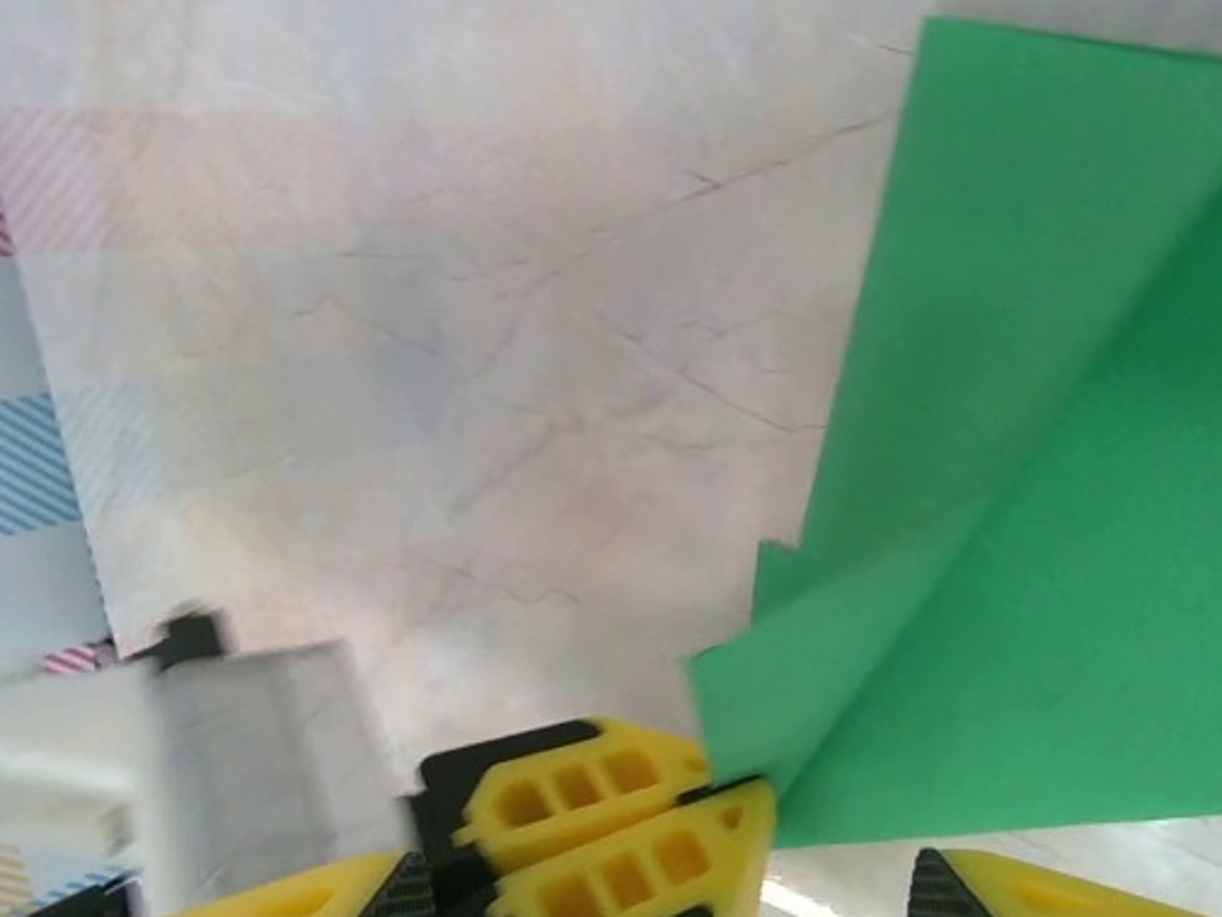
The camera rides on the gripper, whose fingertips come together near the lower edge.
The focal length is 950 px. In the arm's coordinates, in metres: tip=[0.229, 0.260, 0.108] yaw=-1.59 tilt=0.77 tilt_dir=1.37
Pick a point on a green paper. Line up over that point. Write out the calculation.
Green paper: pixel (1119, 535)
Spot straight below the gripper: (1069, 608)
Gap right in the picture ~ 0.007 m
Gap up in the picture ~ 0.015 m
Picture right, in the arm's axes = (cos(yaw), sin(yaw)) = (cos(-1.59), sin(-1.59)) = (-0.019, -1.000)
Picture up, in the arm's axes = (-sin(yaw), cos(yaw)) = (1.000, -0.019)
Move = gap right * picture right + gap up * picture up = 0.007 * (-0.019, -1.000) + 0.015 * (1.000, -0.019) = (0.015, -0.007) m
Goal = tip + move = (0.229, 0.260) + (0.015, -0.007) = (0.244, 0.253) m
Distance to move = sqrt(0.015**2 + (-0.007)**2) = 0.017 m
Lined up before the move (within 0.02 m)? 0.017 < 0.02, so yes
